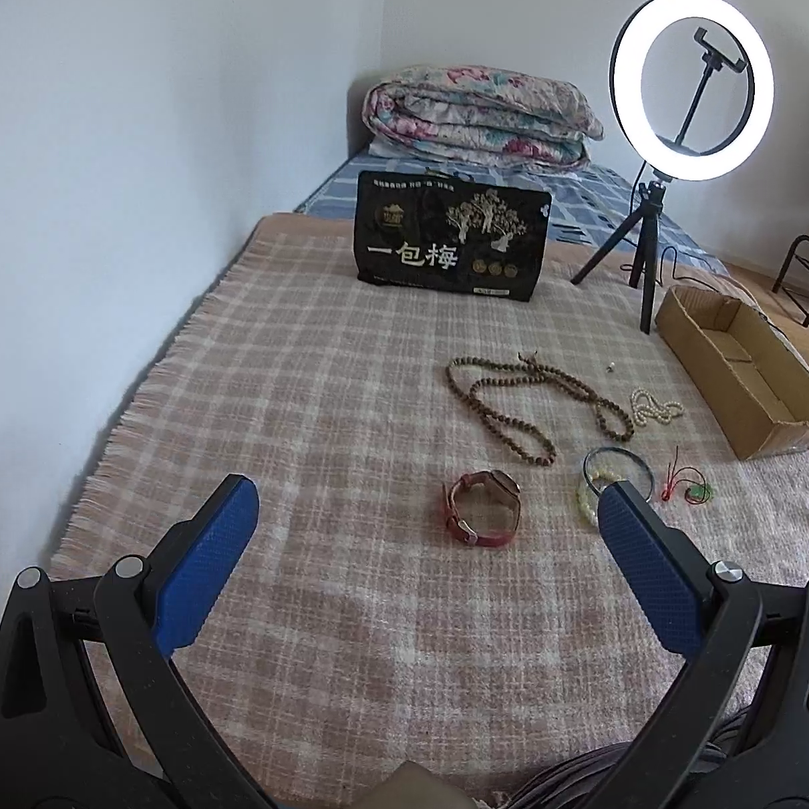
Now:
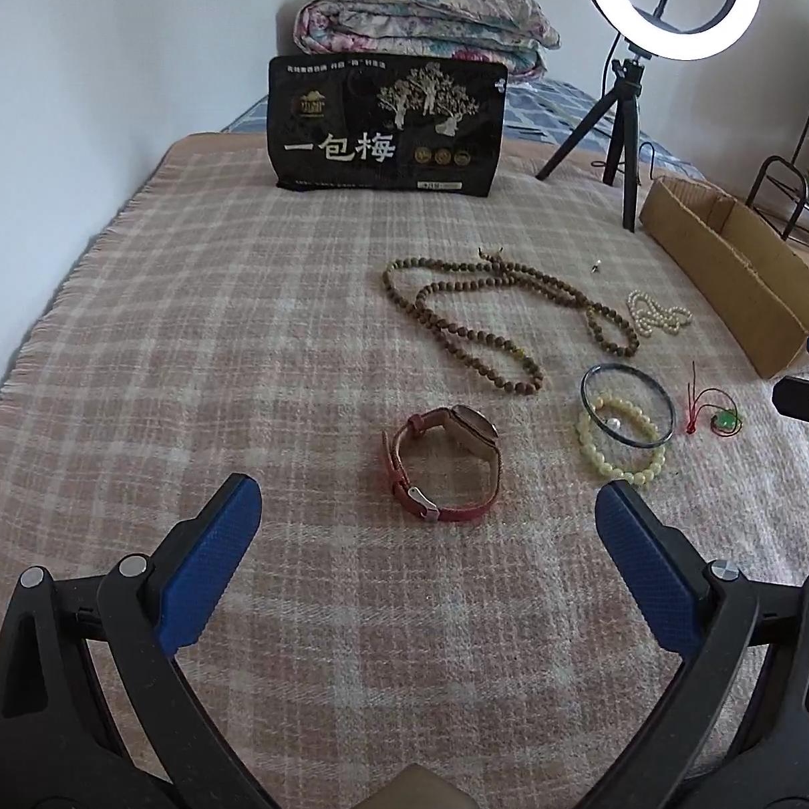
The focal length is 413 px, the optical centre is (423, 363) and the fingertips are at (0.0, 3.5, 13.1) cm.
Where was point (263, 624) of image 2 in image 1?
[352, 603]
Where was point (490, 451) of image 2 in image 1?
[513, 502]
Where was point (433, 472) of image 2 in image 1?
[473, 514]
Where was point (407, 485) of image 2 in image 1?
[457, 519]
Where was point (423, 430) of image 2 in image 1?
[470, 485]
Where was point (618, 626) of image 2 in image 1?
[594, 629]
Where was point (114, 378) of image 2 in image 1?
[234, 425]
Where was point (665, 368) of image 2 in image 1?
[652, 451]
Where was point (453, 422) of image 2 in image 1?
[491, 481]
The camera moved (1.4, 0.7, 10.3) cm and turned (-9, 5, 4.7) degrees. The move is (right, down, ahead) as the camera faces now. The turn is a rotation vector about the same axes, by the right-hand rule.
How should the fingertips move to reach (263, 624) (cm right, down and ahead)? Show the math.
Match in image 1: (352, 603)
Lens distortion: too large to triangulate
Depth by eye ≈ 14.5 cm
Right of the camera ≈ -7.1 cm
Down from the camera ≈ 11.5 cm
Offset = (right, down, depth) - fingertips = (-7.1, 11.5, 14.5) - (0.0, 3.5, 13.1) = (-7.1, 8.0, 1.4) cm
Would closing now pinch that exact spot? no
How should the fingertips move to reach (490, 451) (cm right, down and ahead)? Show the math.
Match in image 1: (513, 502)
Lens distortion: too large to triangulate
Depth by eye ≈ 20.5 cm
Right of the camera ≈ 3.4 cm
Down from the camera ≈ 4.5 cm
Offset = (right, down, depth) - fingertips = (3.4, 4.5, 20.5) - (0.0, 3.5, 13.1) = (3.4, 1.0, 7.4) cm
Would closing now pinch that exact spot? no
